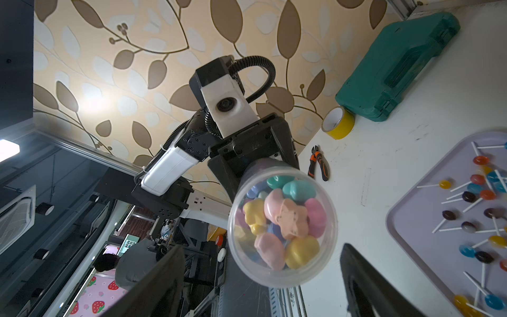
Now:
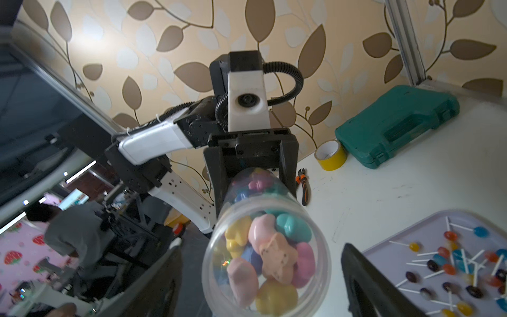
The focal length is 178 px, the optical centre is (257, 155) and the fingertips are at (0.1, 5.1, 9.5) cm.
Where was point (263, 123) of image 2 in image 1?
[251, 118]
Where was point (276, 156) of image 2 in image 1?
[273, 142]
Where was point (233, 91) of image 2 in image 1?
[210, 102]
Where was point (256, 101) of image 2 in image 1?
[234, 102]
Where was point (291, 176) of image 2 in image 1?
[289, 153]
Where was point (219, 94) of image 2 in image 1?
[206, 108]
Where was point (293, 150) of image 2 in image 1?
[284, 131]
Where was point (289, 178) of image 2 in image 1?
[287, 155]
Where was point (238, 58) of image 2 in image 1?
[204, 72]
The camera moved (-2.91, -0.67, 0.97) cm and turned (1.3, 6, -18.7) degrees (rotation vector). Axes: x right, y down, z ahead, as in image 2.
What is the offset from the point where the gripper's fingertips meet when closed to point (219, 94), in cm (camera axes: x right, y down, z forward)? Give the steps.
Match in image 1: (206, 108)
Lens distortion: small, but non-square pixels can throw off triangulation
Depth ≈ 28.7 cm
Right of the camera ≈ -6.2 cm
Down from the camera ≈ -9.1 cm
From the fingertips = (right, down, depth) − fingertips = (-6.2, -9.1, 28.7) − (0.1, 5.1, 9.5) = (-6.3, -14.2, 19.2) cm
Would closing now pinch that exact spot? no
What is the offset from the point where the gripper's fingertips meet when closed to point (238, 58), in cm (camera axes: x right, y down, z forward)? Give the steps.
Match in image 1: (204, 72)
Lens distortion: small, but non-square pixels can throw off triangulation
Depth ≈ 17.2 cm
Right of the camera ≈ -1.9 cm
Down from the camera ≈ -8.7 cm
From the fingertips = (right, down, depth) − fingertips = (-1.9, -8.7, 17.2) − (0.1, 5.1, 9.5) = (-2.0, -13.8, 7.7) cm
Would closing now pinch that exact spot? no
